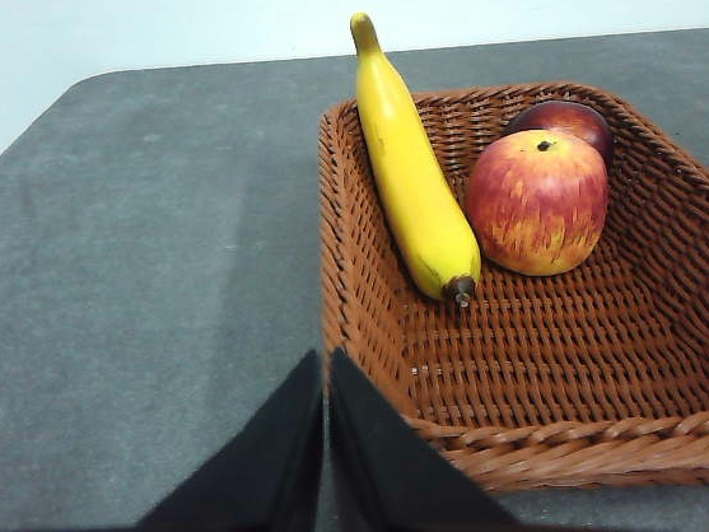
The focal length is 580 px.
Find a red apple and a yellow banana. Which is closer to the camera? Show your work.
Red apple: pixel (536, 203), depth ≈ 27.7 cm
Yellow banana: pixel (413, 176), depth ≈ 31.6 cm
Compare the depths: 27.7 < 31.6
Closer: red apple
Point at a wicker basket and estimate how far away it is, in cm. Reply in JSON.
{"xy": [521, 432], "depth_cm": 17.5}
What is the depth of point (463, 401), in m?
0.247
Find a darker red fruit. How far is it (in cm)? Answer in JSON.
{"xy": [565, 117], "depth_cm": 33.5}
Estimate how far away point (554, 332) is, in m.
0.275
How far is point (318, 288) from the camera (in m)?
0.325
